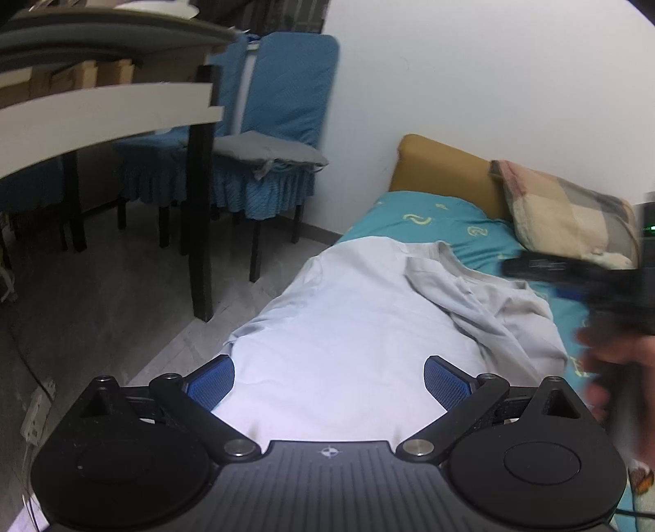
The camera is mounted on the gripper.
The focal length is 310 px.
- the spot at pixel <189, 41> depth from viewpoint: 16.0 inches.
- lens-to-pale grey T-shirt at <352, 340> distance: 12.2 inches.
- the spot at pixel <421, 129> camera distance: 38.6 inches.
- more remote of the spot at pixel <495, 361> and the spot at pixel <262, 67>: The spot at pixel <262, 67>.
